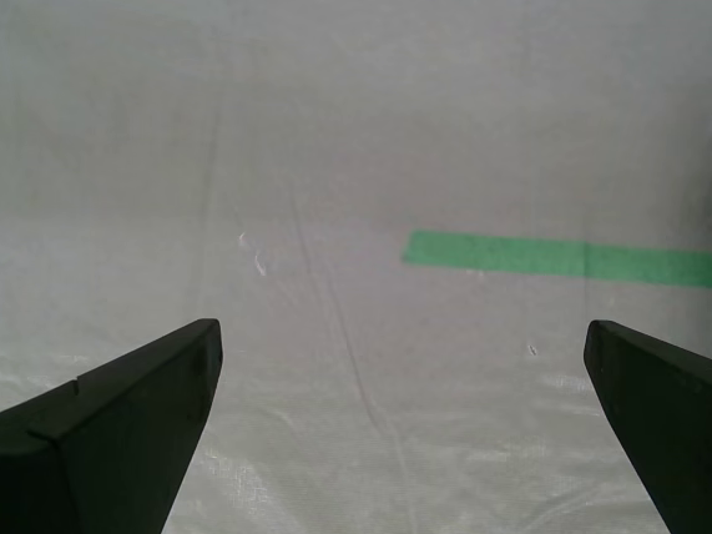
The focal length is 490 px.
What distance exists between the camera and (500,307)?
255 millimetres

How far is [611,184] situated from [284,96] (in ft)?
0.619

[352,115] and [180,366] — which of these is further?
[352,115]

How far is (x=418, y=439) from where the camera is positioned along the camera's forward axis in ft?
0.805

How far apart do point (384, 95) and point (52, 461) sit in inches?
10.11

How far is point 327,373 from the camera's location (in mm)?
253

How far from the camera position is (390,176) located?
26.9cm

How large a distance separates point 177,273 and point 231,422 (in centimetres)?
8.4

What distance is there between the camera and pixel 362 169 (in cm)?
27.0

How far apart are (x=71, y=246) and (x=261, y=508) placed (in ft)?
0.575

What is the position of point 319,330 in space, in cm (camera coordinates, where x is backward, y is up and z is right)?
(-25.6, -3.3, -1.9)

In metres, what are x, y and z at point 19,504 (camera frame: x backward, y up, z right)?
(-0.052, -0.025, -0.036)

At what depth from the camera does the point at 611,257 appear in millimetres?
257

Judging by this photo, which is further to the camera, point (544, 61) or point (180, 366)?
point (544, 61)

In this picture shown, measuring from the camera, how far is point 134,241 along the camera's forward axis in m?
0.270

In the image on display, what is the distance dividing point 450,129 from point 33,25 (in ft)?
0.873

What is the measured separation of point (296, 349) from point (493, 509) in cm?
12.5

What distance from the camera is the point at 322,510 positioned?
0.241 metres

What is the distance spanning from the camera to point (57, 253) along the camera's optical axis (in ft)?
0.890

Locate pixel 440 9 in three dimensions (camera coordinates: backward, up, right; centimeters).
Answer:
(-28.6, 15.3, 5.0)

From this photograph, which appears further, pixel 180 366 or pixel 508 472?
pixel 508 472
